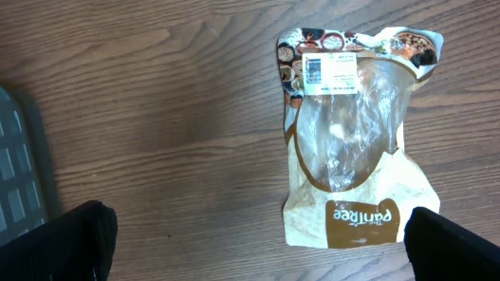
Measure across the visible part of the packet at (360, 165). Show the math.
Actual span ≈ 20.4 cm
Endpoints: (359, 33), (361, 245)
Span in the image = √((361 - 359)² + (245 - 33)²) = 212 px
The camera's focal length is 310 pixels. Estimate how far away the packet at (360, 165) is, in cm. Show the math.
Distance from the camera = focal length · actual span / span in the image = 310 · 20.4 / 212 = 29.8 cm
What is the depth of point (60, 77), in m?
0.323
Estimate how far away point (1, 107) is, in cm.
26.4
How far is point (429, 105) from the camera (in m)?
0.318
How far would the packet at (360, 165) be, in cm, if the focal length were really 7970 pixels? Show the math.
Distance from the camera = focal length · actual span / span in the image = 7970 · 20.4 / 212 = 766.9 cm
